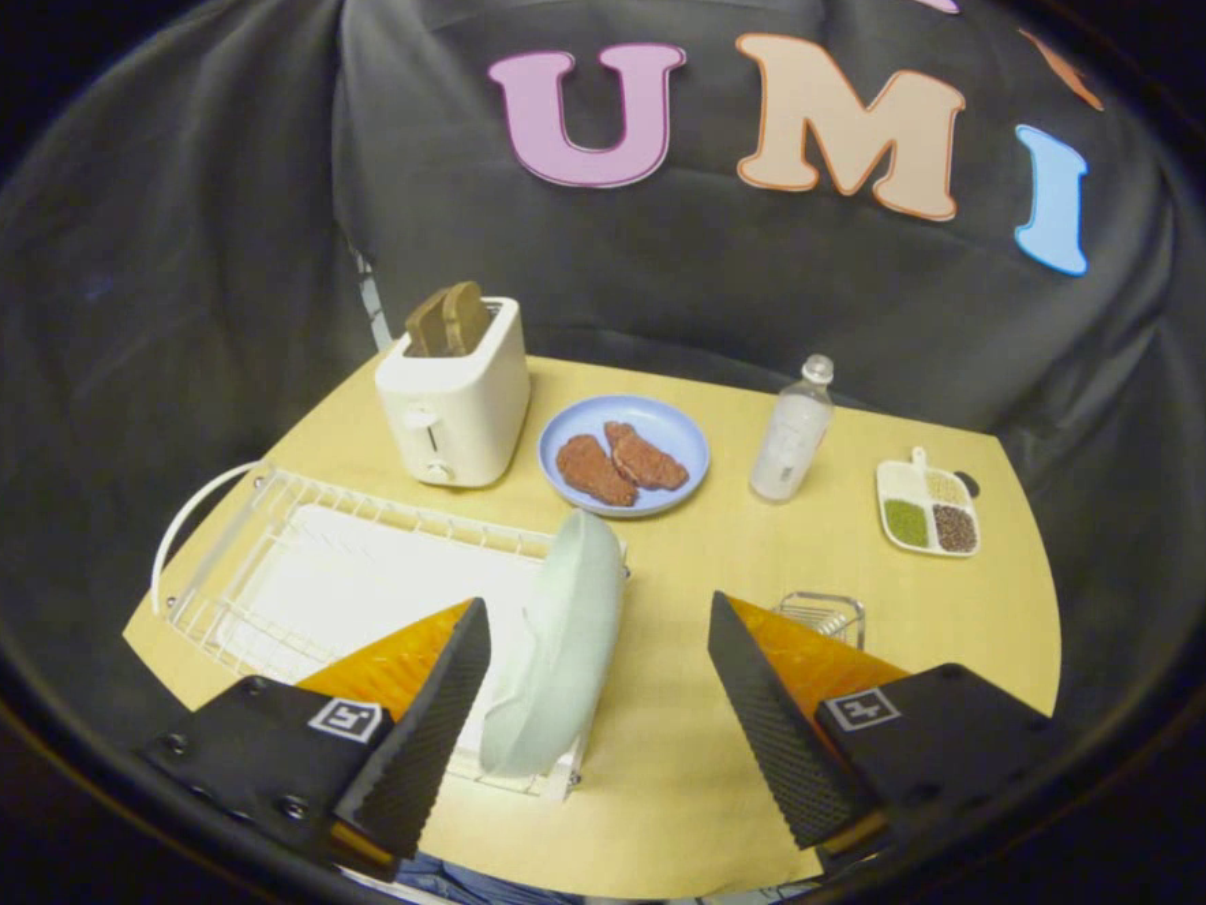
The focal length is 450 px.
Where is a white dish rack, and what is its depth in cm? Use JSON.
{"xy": [359, 561], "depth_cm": 40.4}
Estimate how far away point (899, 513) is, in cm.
44.8
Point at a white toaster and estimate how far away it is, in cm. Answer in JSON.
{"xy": [457, 397], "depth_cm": 41.6}
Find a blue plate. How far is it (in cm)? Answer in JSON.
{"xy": [663, 425], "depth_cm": 58.6}
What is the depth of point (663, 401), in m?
0.645
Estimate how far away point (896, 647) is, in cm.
32.7
